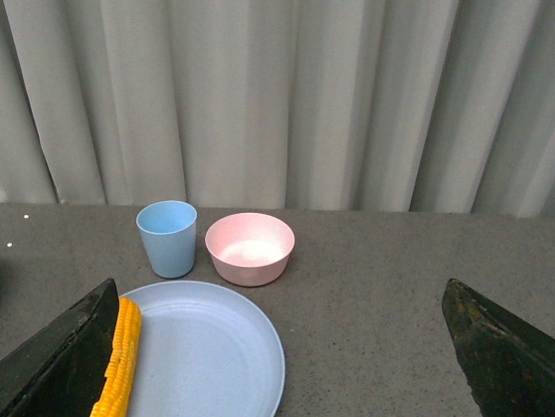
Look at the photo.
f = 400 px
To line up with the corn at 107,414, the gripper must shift left.
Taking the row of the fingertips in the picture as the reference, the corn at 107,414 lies below it.
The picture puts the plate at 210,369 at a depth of 40.4 cm.
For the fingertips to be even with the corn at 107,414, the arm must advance 11.5 cm.
